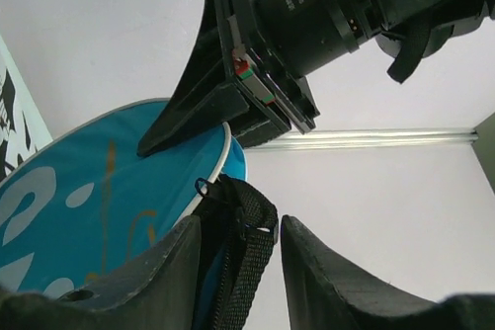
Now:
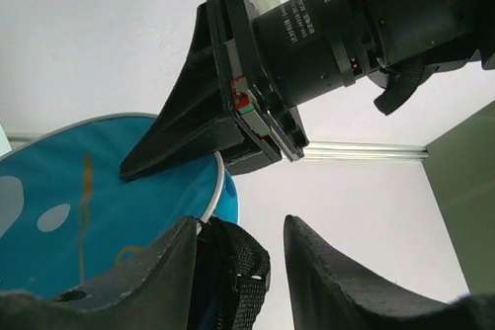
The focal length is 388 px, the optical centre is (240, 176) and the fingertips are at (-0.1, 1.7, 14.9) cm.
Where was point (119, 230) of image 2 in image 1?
[134, 196]
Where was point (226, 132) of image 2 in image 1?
[231, 100]
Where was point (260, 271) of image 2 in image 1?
[268, 223]
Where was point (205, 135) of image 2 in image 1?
[210, 104]
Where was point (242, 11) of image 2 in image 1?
out of view
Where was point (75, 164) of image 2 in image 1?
[100, 149]
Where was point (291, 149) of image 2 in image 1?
[299, 117]
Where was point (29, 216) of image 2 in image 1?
[59, 197]
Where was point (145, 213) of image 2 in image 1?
[157, 179]
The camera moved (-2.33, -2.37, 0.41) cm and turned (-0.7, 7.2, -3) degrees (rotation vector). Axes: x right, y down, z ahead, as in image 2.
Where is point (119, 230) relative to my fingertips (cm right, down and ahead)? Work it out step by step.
In image 1: (134, 196)
Lens distortion: small
Corrected for the turn = (134, 196) rotated by (0.7, -7.2, 3) degrees = (79, 185)
Shift in y = 185 − 230 = -45 px
Pixels from centre = 185 − 176 = 9 px
Depth = (focal length × move down − pixels from centre × move ahead) / shift = (388 × (-2.37) − 9 × 0.41) / (-45) = (-919.56 − 3.69) / (-45) = -923.25 / (-45) = 20.5 cm
Right of the camera = (x − centre x) × depth / focal length = (119 − 240) × 20.5 / 388 = -6.4 cm
Down from the camera = (y − centre y) × depth / focal length = (230 − 176) × 20.5 / 388 = 2.9 cm
From the fingertips = (right, down, depth) − fingertips = (-6.4, 2.9, 20.5) − (-0.1, 1.7, 14.9) = (-6.3, 1.2, 5.6) cm
Between the fingers? no
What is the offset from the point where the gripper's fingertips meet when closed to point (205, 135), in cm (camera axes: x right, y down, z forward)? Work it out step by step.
In image 1: (210, 104)
Lens distortion: small
Corrected for the turn = (210, 104) rotated by (0.7, -7.2, 3) degrees = (164, 95)
Shift in x = 164 − 205 = -41 px
Pixels from centre = 164 − 240 = -76 px
Depth = (focal length × move right − pixels from centre × move ahead) / shift = (388 × (-2.33) − (-76) × 0.41) / (-41) = (-904.04 − (-31.16)) / (-41) = -872.88 / (-41) = 21.3 cm
Right of the camera = (x − centre x) × depth / focal length = (205 − 240) × 21.3 / 388 = -1.9 cm
Down from the camera = (y − centre y) × depth / focal length = (135 − 176) × 21.3 / 388 = -2.3 cm
From the fingertips = (right, down, depth) − fingertips = (-1.9, -2.3, 21.3) − (-0.1, 1.7, 14.9) = (-1.8, -4.0, 6.4) cm
Between the fingers? no
